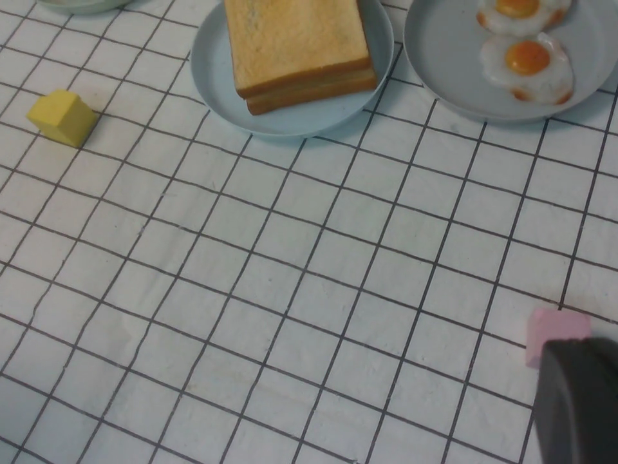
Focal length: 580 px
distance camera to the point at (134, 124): 56 cm.
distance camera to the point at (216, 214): 50 cm.
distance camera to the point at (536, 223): 45 cm.
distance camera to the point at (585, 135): 48 cm.
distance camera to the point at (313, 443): 41 cm.
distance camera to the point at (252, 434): 42 cm.
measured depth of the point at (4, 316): 49 cm.
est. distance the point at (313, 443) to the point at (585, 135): 33 cm.
